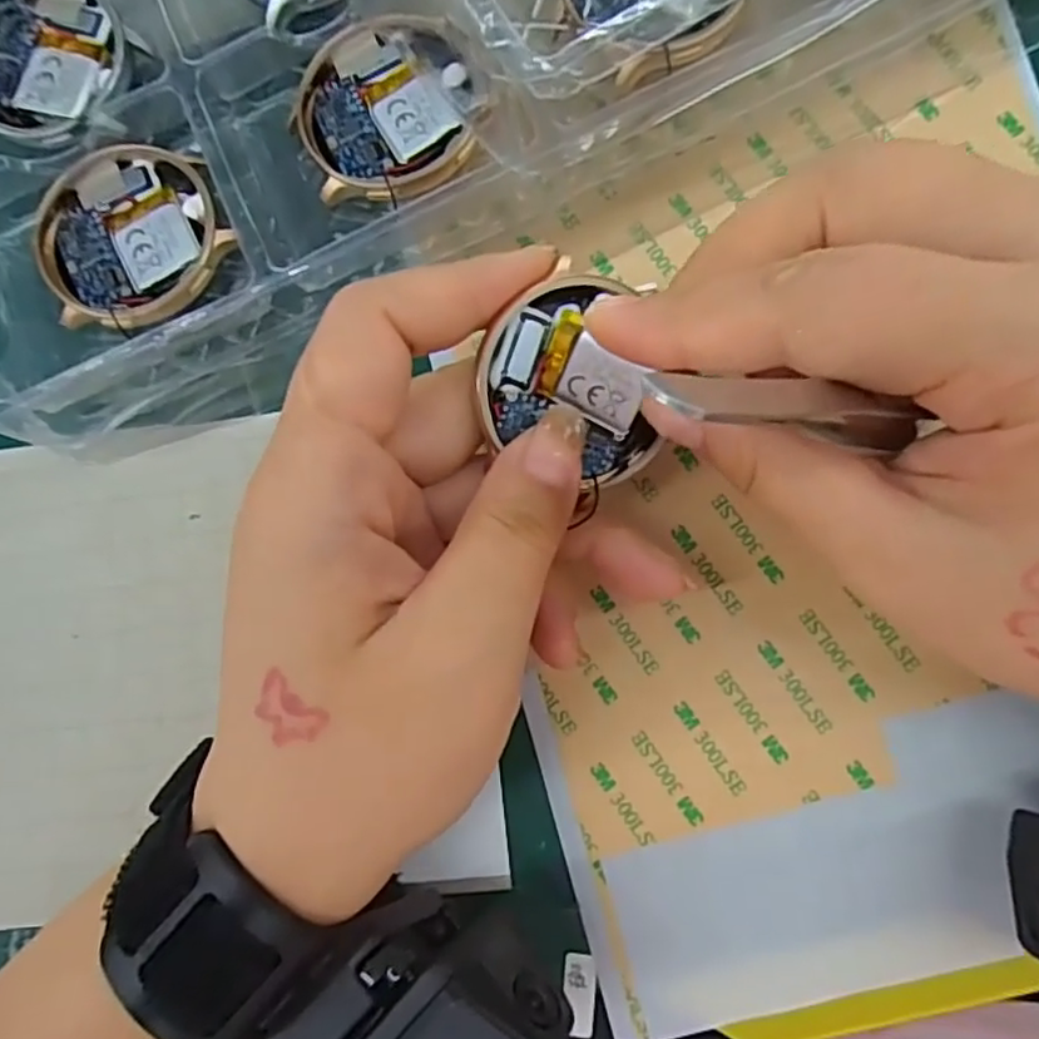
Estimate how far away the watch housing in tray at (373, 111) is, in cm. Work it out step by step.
Edge pixels: (384, 15), (384, 203)
True size ≈ 4.6 cm
Apparent size = 203 - 15 = 188 px
Focal length ≈ 780 px
Depth = focal length · true size / apparent size = 780 · 4.6 / 188 = 19.1 cm
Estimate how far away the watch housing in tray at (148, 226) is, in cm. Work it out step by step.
Edge pixels: (35, 240), (238, 240)
True size ≈ 5.0 cm
Apparent size = 238 - 35 = 203 px
Depth = focal length · true size / apparent size = 780 · 5.0 / 203 = 19.2 cm
